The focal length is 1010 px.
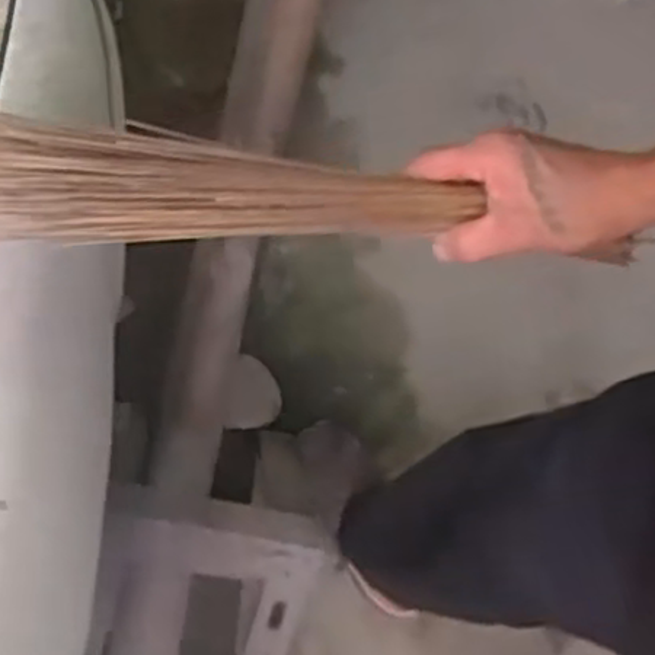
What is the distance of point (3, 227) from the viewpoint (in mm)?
572

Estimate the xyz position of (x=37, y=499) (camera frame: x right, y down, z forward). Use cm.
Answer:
(-19.0, 11.3, 65.4)

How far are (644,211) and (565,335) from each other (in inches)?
33.23

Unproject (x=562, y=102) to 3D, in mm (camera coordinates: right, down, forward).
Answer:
(350, -344, 1584)

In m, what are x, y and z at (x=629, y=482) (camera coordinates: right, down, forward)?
(0.184, 0.094, 0.681)

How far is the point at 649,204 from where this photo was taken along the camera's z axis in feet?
1.957

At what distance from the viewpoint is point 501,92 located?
156.1 cm

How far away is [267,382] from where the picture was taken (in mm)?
1359

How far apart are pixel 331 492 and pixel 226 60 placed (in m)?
0.639

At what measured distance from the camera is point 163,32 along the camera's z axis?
4.719 feet

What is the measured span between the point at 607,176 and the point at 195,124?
37.55 inches

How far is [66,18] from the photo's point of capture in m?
0.786

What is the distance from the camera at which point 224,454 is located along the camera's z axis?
134.6cm

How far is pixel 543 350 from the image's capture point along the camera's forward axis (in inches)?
56.44

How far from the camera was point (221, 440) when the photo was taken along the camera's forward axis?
4.411 feet

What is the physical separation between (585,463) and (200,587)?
2.194 ft
